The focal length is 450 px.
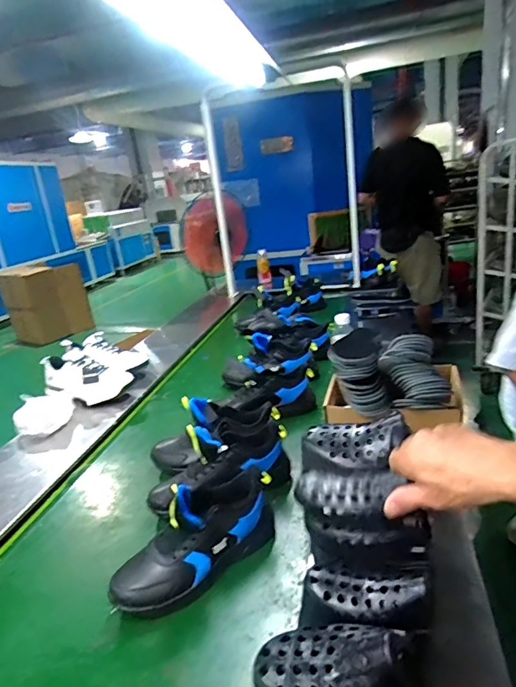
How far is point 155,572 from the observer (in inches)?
26.54

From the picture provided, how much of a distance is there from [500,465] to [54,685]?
604 millimetres

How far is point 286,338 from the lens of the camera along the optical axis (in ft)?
4.992

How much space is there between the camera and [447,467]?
0.431 meters

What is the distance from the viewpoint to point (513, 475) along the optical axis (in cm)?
39.0

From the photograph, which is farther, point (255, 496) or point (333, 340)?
point (333, 340)

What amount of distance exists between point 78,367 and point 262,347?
552mm

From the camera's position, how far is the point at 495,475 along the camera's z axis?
39.9 cm

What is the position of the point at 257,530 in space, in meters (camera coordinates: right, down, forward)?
(-0.001, 0.314, 0.761)

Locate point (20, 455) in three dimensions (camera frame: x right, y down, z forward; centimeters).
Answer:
(-57.7, 27.2, 110.2)

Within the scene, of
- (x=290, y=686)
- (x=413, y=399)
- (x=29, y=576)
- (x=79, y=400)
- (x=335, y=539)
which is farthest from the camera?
(x=79, y=400)

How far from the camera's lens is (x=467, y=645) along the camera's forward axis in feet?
1.735

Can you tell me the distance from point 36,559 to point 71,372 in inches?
25.71

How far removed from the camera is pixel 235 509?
0.738 m

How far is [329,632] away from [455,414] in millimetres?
568

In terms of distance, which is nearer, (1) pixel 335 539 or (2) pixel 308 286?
(1) pixel 335 539

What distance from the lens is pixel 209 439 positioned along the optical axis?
2.809 feet

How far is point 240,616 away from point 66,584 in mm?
298

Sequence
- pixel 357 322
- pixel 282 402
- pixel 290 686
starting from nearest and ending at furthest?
pixel 290 686
pixel 282 402
pixel 357 322

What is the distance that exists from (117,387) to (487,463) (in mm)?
1152

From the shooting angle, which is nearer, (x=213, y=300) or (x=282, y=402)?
(x=282, y=402)

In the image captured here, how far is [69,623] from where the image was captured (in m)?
0.661

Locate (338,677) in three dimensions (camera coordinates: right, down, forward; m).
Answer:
(0.065, 0.271, 0.367)
